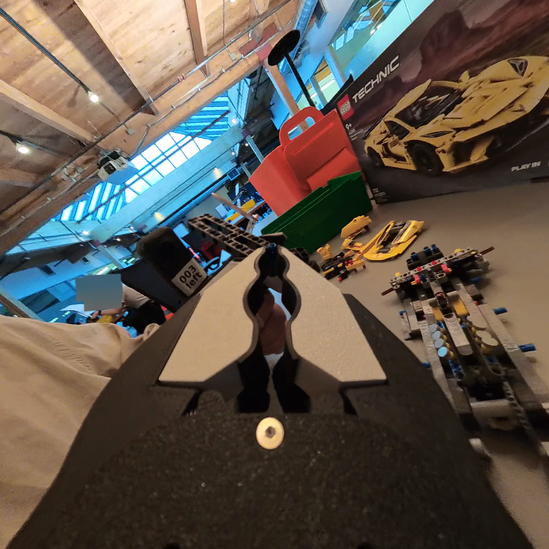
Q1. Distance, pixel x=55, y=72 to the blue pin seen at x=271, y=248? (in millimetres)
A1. 4525 mm.

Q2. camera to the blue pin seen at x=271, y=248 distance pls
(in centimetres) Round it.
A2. 13 cm.

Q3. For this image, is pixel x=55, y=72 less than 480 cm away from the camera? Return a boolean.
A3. True

